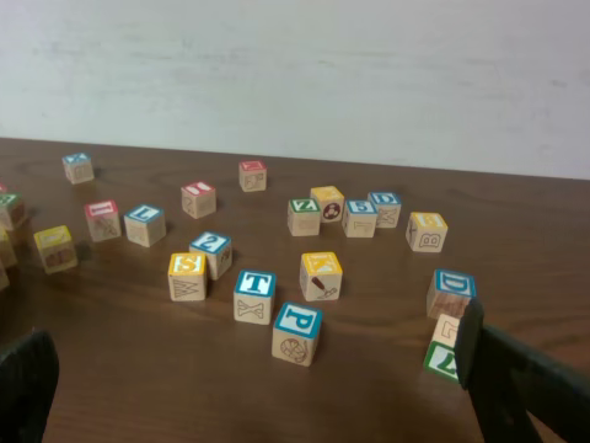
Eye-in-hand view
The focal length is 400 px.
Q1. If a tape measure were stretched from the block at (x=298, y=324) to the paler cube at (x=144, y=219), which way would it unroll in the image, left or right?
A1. Left

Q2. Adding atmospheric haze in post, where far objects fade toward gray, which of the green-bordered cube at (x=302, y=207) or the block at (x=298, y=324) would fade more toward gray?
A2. The green-bordered cube

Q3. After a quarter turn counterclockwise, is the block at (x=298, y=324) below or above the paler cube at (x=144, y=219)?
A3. Above

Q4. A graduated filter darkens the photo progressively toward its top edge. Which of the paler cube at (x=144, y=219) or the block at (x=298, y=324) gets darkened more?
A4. The paler cube

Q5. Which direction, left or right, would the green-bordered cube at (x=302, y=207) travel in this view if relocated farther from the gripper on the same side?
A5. Right

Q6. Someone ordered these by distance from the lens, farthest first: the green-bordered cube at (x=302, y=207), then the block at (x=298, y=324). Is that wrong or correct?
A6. Correct

